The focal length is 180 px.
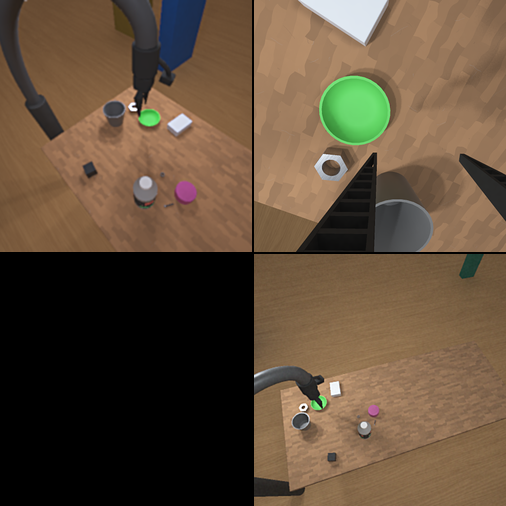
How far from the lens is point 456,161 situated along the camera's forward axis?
0.852 feet

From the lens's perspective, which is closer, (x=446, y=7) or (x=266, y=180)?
(x=446, y=7)

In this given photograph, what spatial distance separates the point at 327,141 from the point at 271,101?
0.088 m

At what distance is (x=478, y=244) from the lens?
1.009ft

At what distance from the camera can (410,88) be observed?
0.227 meters

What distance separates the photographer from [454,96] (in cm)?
23.2

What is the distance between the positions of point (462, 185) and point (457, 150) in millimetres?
62

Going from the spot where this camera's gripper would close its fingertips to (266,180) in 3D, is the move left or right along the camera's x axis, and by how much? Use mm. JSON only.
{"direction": "left", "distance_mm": 195}

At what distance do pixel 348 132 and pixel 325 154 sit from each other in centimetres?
4.0

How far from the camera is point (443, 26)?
0.207 meters

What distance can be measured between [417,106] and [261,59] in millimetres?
201

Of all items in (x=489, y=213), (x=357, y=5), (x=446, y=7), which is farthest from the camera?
(x=489, y=213)

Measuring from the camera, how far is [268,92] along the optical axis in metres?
0.223

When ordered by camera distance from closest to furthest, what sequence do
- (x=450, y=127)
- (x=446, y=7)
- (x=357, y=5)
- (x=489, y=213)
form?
(x=357, y=5) < (x=446, y=7) < (x=450, y=127) < (x=489, y=213)

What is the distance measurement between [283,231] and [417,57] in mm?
1677

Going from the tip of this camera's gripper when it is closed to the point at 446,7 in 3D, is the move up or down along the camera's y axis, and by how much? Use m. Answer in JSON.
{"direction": "up", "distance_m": 0.159}

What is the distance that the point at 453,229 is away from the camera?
0.297 m

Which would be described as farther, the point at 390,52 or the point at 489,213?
the point at 489,213

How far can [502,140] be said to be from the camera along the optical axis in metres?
0.252

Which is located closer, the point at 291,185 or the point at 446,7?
the point at 446,7

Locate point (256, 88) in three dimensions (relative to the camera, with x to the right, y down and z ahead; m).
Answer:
(-0.155, -0.048, 0.221)

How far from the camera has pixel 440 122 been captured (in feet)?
0.793

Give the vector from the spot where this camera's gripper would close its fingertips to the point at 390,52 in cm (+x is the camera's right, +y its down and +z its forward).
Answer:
(-1.4, -11.1, 8.9)

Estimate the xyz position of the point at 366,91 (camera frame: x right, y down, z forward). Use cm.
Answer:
(-1.7, -4.3, 22.1)

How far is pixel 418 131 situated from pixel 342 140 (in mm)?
104

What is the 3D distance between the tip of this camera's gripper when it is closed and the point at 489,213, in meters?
0.256

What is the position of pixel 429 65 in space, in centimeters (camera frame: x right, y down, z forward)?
(6.2, -7.6, 22.0)
